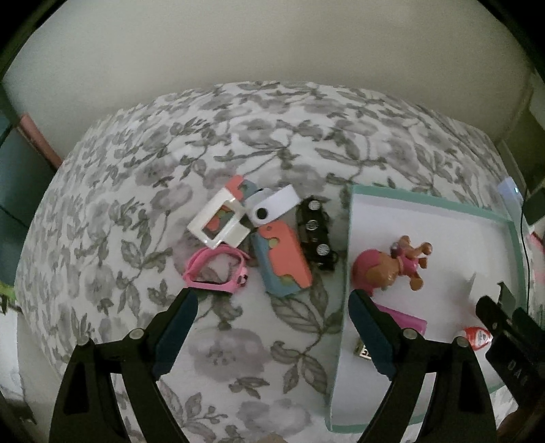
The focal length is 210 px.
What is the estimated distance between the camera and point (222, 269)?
0.681ft

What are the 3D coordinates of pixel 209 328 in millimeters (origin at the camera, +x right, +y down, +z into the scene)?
(-60, 91, 183)

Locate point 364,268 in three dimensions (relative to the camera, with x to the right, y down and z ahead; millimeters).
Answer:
(75, 28, 157)

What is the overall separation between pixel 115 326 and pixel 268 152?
30.4 centimetres

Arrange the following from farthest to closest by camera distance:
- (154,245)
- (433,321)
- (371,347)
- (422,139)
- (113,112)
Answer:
1. (113,112)
2. (422,139)
3. (154,245)
4. (433,321)
5. (371,347)

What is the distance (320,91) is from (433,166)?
249mm

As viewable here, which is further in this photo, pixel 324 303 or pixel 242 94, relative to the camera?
pixel 242 94

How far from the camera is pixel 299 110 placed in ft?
1.00

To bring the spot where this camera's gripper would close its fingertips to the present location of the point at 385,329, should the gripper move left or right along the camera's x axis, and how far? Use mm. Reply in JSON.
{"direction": "right", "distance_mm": 48}

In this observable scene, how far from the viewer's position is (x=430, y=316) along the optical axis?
15.6 cm

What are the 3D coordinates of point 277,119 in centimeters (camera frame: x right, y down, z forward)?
(0.9, -18.3, 29.9)

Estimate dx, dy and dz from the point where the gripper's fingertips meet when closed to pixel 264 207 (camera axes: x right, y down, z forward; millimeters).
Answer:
(-6, -57, 47)

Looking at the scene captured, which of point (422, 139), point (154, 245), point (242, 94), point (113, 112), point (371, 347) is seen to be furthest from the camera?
point (113, 112)

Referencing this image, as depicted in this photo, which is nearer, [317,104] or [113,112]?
[317,104]

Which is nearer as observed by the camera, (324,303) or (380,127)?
(324,303)

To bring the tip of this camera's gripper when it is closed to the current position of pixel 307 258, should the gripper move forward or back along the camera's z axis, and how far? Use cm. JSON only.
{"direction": "forward", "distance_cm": 5.6}

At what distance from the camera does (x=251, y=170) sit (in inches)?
10.10

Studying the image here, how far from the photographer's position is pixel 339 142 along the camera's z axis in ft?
0.84

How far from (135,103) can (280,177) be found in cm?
59.6

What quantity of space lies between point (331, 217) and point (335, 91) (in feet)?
0.96

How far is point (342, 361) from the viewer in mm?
156

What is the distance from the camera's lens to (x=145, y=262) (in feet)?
0.72

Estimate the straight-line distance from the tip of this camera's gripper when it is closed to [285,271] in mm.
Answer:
51

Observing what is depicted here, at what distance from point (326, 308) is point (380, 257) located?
0.07 metres

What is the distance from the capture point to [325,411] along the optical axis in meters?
0.14

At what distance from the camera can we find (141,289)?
0.677 ft

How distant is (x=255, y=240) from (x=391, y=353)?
6.15 inches
